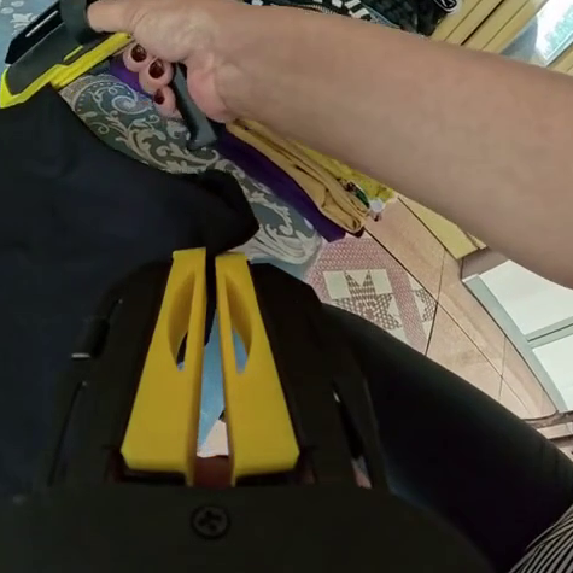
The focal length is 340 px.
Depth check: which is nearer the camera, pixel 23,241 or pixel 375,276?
pixel 23,241
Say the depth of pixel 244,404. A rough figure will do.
7 centimeters
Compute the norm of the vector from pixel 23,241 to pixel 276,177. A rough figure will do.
25 centimeters
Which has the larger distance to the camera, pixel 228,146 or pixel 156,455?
pixel 228,146
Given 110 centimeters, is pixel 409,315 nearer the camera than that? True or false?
false
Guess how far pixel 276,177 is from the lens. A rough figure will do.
35 centimeters
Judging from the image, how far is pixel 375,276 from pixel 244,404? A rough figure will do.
132 centimeters
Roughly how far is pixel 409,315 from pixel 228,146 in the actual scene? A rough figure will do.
121 centimeters
